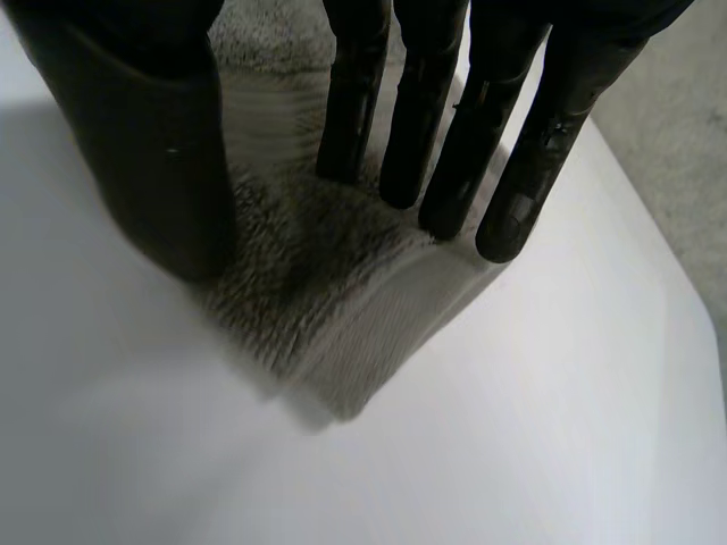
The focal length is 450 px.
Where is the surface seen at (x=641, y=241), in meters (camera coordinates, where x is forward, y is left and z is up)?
(0.479, -0.304, 0.030)

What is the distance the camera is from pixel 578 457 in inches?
8.31

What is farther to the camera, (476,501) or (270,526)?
(476,501)

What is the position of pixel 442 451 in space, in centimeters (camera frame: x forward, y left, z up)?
(15.3, -2.8, -6.3)

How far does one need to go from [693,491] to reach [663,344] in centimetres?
12.6

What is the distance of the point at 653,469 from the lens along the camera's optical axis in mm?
264

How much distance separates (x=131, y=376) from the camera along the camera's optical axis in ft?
0.32

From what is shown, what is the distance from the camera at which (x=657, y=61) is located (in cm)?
52.0

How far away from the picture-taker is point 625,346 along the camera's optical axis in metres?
0.31

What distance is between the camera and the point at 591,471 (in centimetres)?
21.4

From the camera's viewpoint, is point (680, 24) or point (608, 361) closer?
point (608, 361)

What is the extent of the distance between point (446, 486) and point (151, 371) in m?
0.10

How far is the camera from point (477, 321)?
19.2 cm

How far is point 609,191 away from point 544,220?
0.763ft

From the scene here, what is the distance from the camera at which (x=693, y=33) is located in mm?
494

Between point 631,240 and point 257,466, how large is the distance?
0.46m

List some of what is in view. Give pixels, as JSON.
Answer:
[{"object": "towel", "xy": [331, 308]}]

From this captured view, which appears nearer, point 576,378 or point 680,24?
point 576,378
